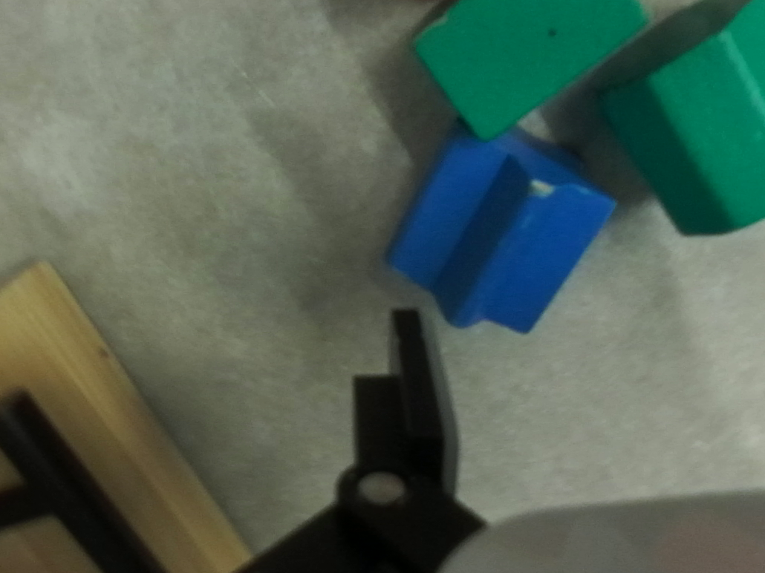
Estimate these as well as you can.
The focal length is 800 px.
i need the depth for the blue block at pixel (503, 238)
Report lengths in inches.
Answer:
7
More than 3.6 inches wide: is that true of the blue block at pixel (503, 238)? Reply YES or NO.
Answer:
NO.
